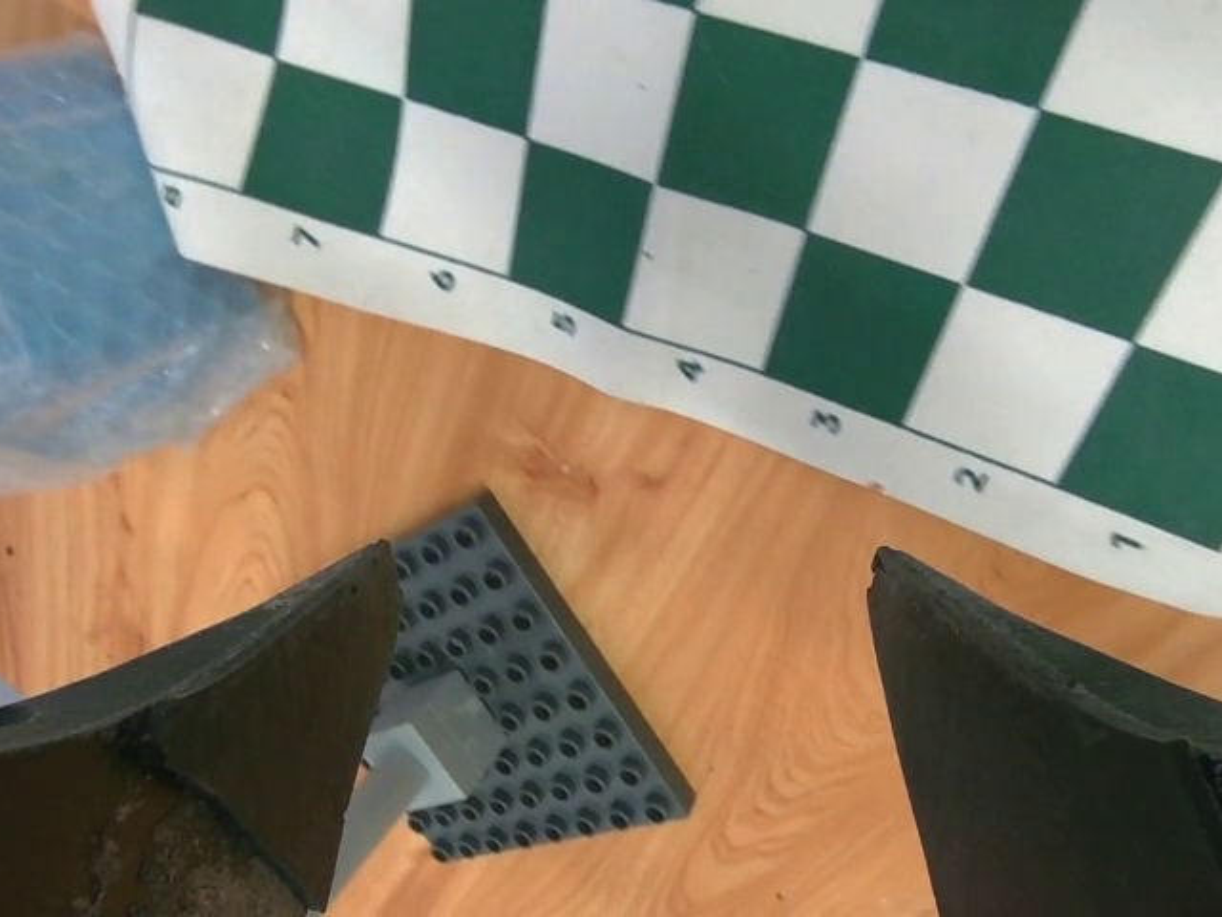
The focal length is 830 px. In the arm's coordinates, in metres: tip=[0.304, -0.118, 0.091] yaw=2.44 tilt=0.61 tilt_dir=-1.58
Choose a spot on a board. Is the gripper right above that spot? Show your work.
Board: at (999, 247)
Spot straight below the gripper: (755, 420)
Offset right in the image ≈ 0.051 m
Offset up in the image ≈ 0.048 m
Image right, in the arm's axes = (cos(yaw), sin(yaw)) = (cos(2.44), sin(2.44)) = (-0.764, 0.645)
Image up, in the arm's axes = (-sin(yaw), cos(yaw)) = (-0.645, -0.764)
Move = offset right × image right + offset up × image up = 0.051 × (-0.764, 0.645) + 0.048 × (-0.645, -0.764) = (-0.070, -0.004) m
Target = tip + move = (0.304, -0.118) + (-0.070, -0.004) = (0.234, -0.122) m
Length of the move = √((-0.070)² + (-0.004)²) = 0.070 m
Lined up (within 0.02 m)? 0.070 ≥ 0.02, so no
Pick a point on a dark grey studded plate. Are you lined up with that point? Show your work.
Dark grey studded plate: at (583, 778)
Spot straight below the gripper: (755, 420)
Offset right in the image ≈ -0.047 m
Offset up in the image ≈ -0.137 m
Image right, in the arm's axes = (cos(yaw), sin(yaw)) = (cos(2.44), sin(2.44)) = (-0.764, 0.645)
Image up, in the arm's axes = (-sin(yaw), cos(yaw)) = (-0.645, -0.764)
Move = offset right × image right + offset up × image up = -0.047 × (-0.764, 0.645) + (-0.137) × (-0.645, -0.764) = (0.124, 0.074) m
Target = tip + move = (0.304, -0.118) + (0.124, 0.074) = (0.428, -0.044) m
Length of the move = √(0.124² + 0.074²) = 0.144 m
Lined up (within 0.02 m)? 0.144 ≥ 0.02, so no
